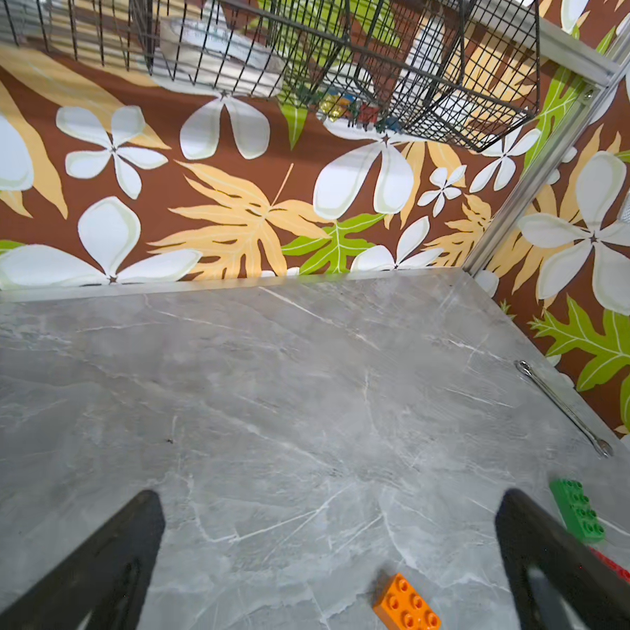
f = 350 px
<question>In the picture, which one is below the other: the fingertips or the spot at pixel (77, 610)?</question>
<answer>The spot at pixel (77, 610).</answer>
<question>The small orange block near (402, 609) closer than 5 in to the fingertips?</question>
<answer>No.</answer>
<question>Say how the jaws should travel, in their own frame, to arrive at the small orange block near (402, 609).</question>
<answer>Right by 2.5 in, down by 10.2 in, forward by 3.9 in.</answer>
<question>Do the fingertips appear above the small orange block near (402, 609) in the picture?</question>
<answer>Yes.</answer>
